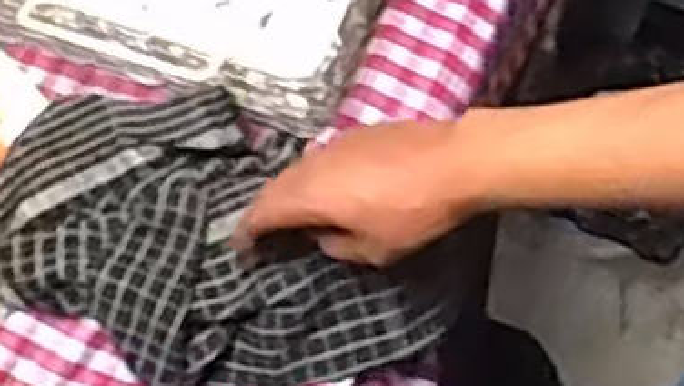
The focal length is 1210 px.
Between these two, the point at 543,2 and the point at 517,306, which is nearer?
the point at 543,2

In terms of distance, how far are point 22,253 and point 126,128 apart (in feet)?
0.34

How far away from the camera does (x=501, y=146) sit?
60.8cm

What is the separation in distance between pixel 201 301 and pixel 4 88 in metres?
0.20

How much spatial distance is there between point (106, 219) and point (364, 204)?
7.71 inches

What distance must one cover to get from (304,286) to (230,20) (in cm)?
22.6

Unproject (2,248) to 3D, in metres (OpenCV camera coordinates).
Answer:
(-0.208, 0.034, 0.739)

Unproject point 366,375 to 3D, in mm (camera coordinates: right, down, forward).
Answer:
(15, 114, 771)

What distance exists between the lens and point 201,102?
30.56 inches

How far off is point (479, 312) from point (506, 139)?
0.97m

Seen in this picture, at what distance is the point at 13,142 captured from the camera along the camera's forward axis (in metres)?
0.78

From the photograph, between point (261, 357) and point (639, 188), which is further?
point (261, 357)

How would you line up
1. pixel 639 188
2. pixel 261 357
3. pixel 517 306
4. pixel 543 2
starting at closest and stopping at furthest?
1. pixel 639 188
2. pixel 261 357
3. pixel 543 2
4. pixel 517 306

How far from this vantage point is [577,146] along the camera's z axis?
0.59 m

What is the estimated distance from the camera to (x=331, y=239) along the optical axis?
698 mm

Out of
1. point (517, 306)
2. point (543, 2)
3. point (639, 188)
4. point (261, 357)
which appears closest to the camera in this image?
point (639, 188)

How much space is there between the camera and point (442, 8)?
2.781ft

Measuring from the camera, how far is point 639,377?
1582 millimetres

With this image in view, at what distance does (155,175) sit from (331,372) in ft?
0.55

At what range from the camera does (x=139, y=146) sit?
0.78 metres

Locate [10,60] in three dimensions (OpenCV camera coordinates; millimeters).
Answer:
(-226, -90, 813)

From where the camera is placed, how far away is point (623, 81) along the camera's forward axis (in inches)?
59.98
